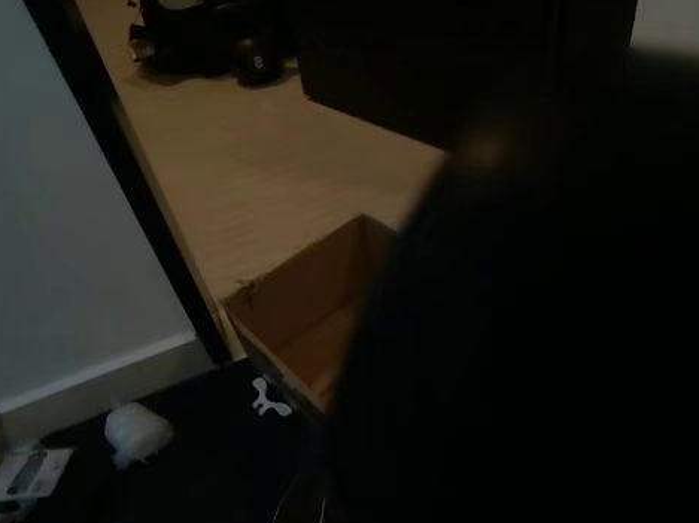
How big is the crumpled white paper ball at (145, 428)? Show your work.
True size ≈ 8.7 cm
Endpoints: (108, 442), (167, 421)
Size in pixels = √((167 − 108)² + (442 − 421)²) = 63 px
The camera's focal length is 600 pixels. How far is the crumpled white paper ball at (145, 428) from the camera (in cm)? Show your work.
Distance from the camera = focal length × true size / size in pixels = 600 × 8.7 / 63 = 82.9 cm
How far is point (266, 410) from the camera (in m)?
0.957
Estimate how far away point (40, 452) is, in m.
0.917
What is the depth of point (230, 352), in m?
1.048
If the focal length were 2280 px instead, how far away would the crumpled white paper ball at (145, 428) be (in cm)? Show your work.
Distance from the camera = focal length × true size / size in pixels = 2280 × 8.7 / 63 = 314.9 cm
